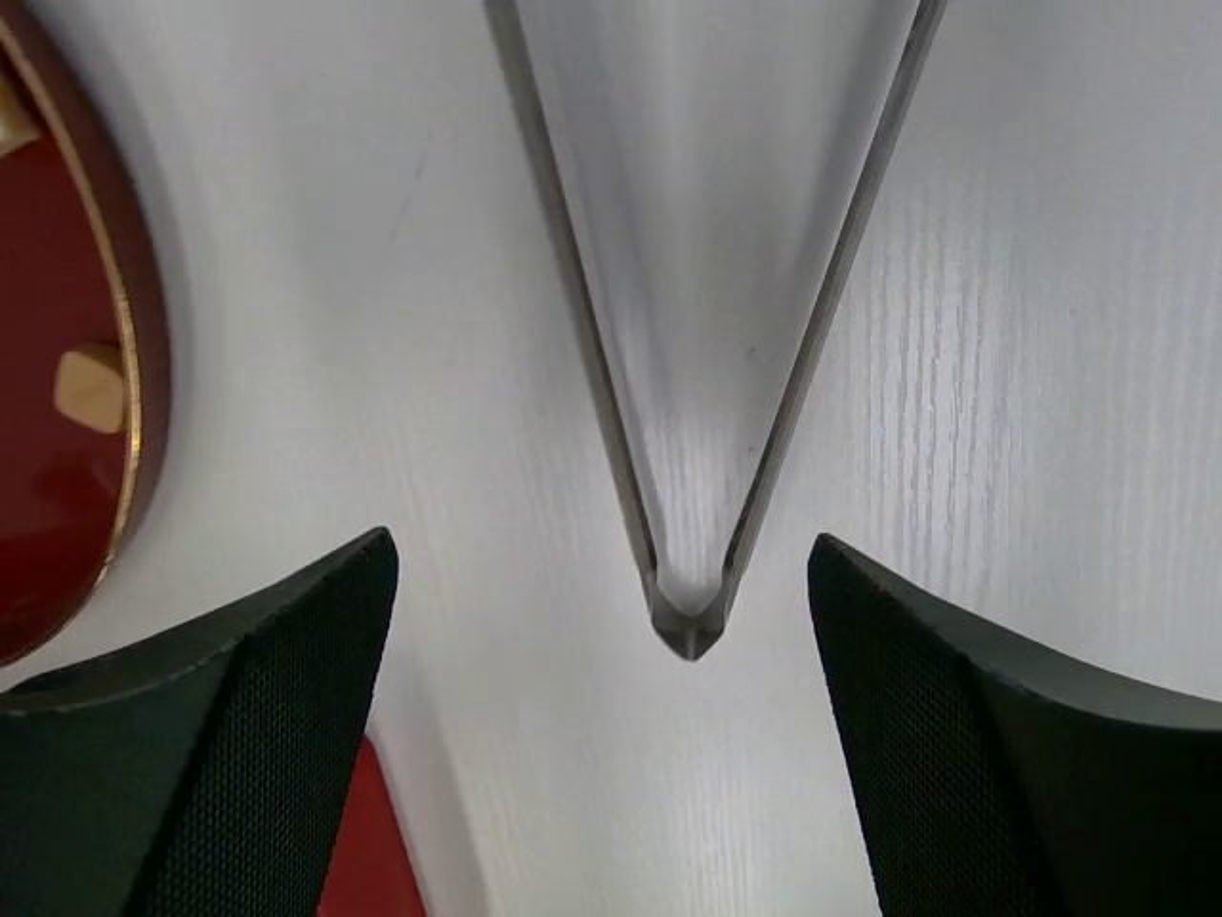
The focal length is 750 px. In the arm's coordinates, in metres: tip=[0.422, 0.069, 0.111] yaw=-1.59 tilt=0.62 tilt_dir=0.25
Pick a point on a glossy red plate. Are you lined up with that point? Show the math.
Glossy red plate: at (79, 272)
Going straight down, the gripper lands at: (658, 439)
Error right in the image: about -0.192 m
Error up in the image: about 0.049 m
Image right, in the arm's axes = (cos(yaw), sin(yaw)) = (cos(-1.59), sin(-1.59)) = (-0.019, -1.000)
Image up, in the arm's axes = (-sin(yaw), cos(yaw)) = (1.000, -0.019)
Move = error right * image right + error up * image up = -0.192 * (-0.019, -1.000) + 0.049 * (1.000, -0.019) = (0.053, 0.191) m
Target = tip + move = (0.422, 0.069) + (0.053, 0.191) = (0.475, 0.260) m
Distance to move = sqrt(0.053^2 + 0.191^2) = 0.198 m
Lined up (within 0.02 m)? 0.198 >= 0.02, so no
